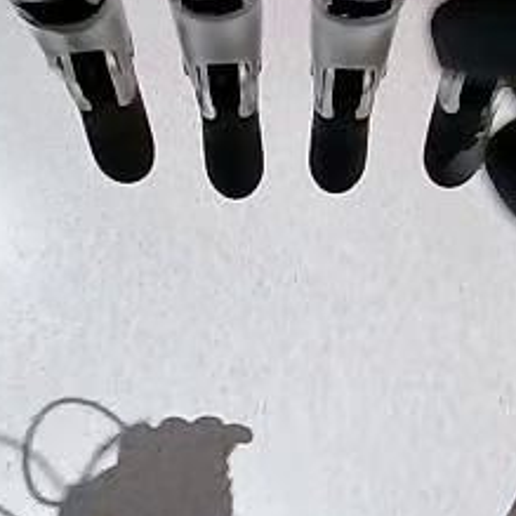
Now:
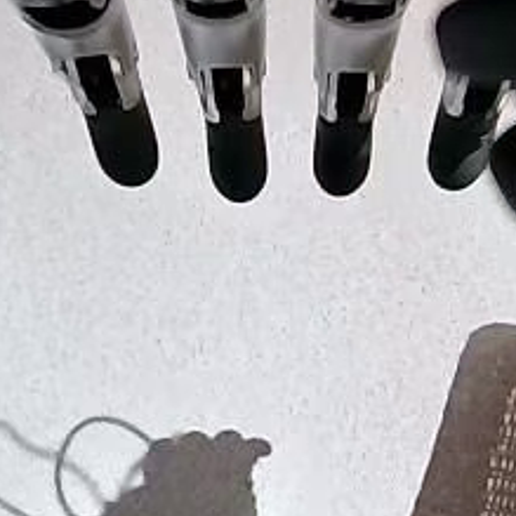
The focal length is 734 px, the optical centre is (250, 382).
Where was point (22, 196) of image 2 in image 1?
[129, 214]
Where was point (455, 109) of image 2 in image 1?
on the gripper
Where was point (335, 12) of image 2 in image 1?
on the gripper
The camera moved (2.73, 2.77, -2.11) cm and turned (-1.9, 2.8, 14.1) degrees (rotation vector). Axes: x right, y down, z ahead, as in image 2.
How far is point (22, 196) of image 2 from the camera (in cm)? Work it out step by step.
Match in image 1: (129, 214)
Lens distortion: small
With the camera's turn undone = (129, 214) rotated by (1.9, -2.8, -14.1) degrees = (50, 226)
Parallax in y = 226 - 196 = 30 px
Pixels from centre = 226 - 382 = -156 px
Depth = (focal length * move down - pixels from centre * move ahead) / parallax = (734 * 2.77 - (-156) * (-2.11)) / 30 = (2033.18 - 329.16) / 30 = 1704.02 / 30 = 56.8 cm
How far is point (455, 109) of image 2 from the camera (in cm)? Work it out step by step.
Match in image 1: it moves with the camera, so can't triangulate
Estimated depth: about 15.8 cm
